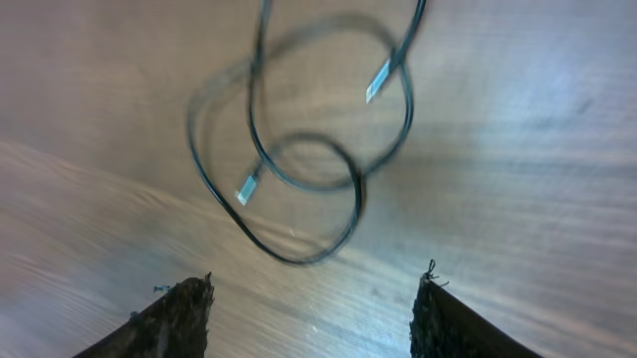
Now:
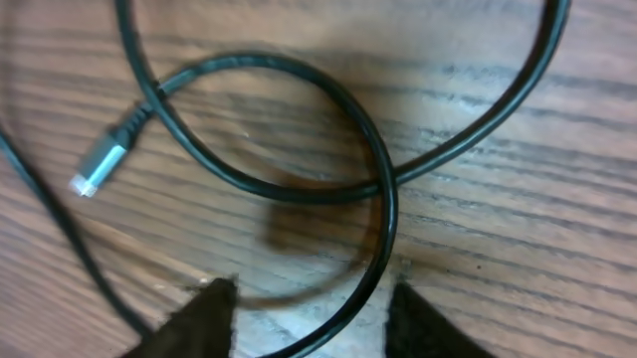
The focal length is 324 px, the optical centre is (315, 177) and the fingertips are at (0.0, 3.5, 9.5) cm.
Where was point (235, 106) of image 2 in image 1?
[297, 160]
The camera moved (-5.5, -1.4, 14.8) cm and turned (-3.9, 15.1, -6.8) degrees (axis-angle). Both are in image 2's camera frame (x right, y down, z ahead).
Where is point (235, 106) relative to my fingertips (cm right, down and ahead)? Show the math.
Same point in image 1: (297, 160)
Lens distortion: small, but the point shifts too little to triangulate reliably
Depth ≈ 11.2 cm
Right of the camera = (x - centre x) · depth / focal length = (235 - 315) · 11.2 / 324 = -2.8 cm
Down from the camera = (y - centre y) · depth / focal length = (106 - 177) · 11.2 / 324 = -2.5 cm
From the fingertips = (right, down, depth) - fingertips = (-2.8, -2.5, 11.2) - (0.0, 3.5, 9.5) = (-2.8, -6.0, 1.7) cm
Between the fingers? no
